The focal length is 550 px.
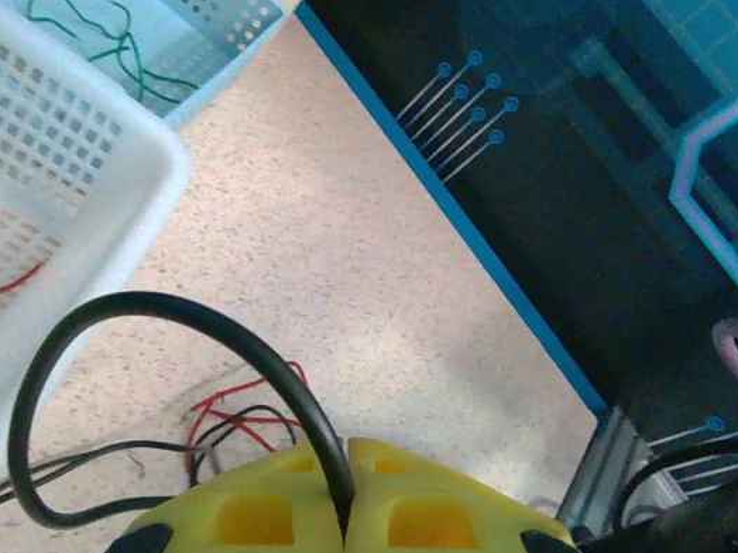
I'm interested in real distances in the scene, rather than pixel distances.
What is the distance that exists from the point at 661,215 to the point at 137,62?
1.861 ft

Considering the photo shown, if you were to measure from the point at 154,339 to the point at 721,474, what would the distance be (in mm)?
669

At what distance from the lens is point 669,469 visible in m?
0.707

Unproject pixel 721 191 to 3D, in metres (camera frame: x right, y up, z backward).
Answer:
(0.365, 0.089, -0.585)

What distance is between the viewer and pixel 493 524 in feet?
0.216

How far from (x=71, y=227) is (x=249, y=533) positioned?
1.126 ft

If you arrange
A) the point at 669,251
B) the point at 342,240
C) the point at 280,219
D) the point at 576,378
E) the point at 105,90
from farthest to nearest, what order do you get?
the point at 576,378, the point at 669,251, the point at 342,240, the point at 280,219, the point at 105,90

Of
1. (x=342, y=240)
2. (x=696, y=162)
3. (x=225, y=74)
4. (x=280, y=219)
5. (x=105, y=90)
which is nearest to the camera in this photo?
(x=105, y=90)

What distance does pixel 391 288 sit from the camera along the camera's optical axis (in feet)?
1.835

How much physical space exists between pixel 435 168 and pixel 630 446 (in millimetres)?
428

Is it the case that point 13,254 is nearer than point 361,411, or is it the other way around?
point 13,254

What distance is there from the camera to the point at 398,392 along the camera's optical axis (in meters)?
0.491

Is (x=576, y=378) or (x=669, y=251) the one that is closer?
(x=669, y=251)

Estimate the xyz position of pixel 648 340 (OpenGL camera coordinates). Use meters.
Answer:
(0.333, -0.077, -0.674)

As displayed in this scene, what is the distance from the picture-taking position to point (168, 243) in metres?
0.417

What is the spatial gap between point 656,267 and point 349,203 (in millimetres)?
361

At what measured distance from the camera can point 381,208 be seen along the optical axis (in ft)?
2.041

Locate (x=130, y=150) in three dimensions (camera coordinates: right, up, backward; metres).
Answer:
(-0.146, 0.077, -0.327)

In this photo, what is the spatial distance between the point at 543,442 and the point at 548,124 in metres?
0.361

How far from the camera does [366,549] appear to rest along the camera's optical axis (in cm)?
6.0

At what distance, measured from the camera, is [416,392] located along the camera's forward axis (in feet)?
1.657

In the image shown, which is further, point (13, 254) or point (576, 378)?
point (576, 378)

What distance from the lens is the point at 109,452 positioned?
31.6cm
